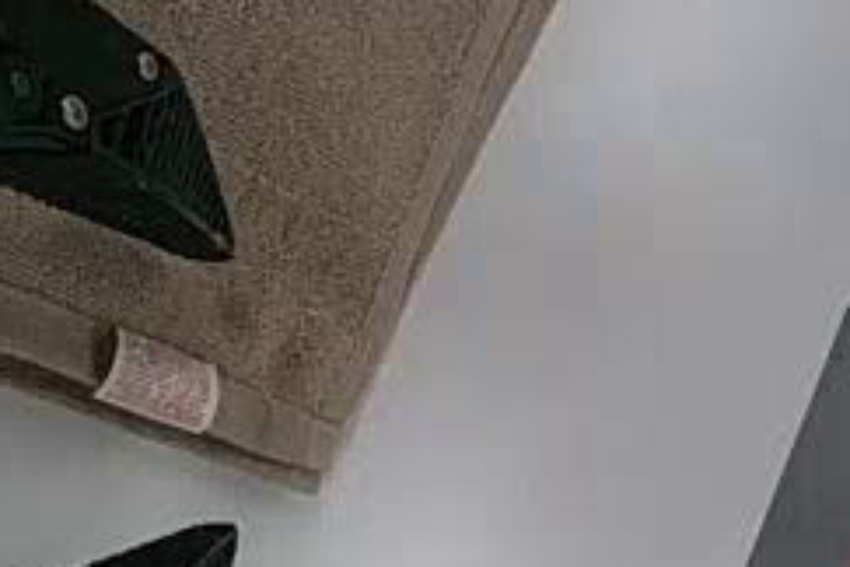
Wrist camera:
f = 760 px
- the small label @ column 162, row 383 aperture needed: 18 millimetres.
